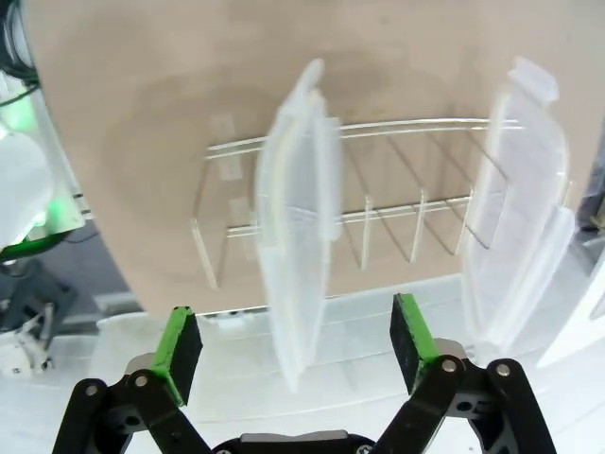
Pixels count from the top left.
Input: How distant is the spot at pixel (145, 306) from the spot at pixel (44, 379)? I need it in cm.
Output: 172.8 cm
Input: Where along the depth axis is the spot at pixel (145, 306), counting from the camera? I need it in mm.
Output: 392 mm
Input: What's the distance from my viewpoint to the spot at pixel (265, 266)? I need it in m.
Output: 0.160 m
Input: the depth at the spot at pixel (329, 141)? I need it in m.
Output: 0.276 m
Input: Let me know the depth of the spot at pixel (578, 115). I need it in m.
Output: 0.285 m
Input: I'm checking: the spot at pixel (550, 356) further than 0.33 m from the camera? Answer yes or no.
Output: yes
